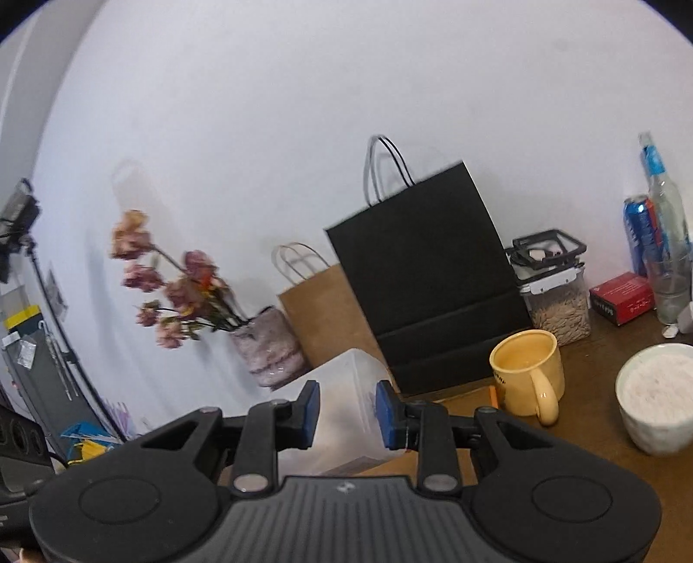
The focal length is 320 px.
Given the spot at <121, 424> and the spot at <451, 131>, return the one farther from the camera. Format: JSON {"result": "spot at <121, 424>"}
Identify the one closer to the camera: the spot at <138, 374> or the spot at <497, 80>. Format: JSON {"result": "spot at <497, 80>"}
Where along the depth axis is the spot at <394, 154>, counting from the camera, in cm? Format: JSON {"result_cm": 51}
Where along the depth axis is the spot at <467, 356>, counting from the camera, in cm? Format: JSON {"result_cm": 49}
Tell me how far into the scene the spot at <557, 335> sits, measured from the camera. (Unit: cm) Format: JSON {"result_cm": 43}
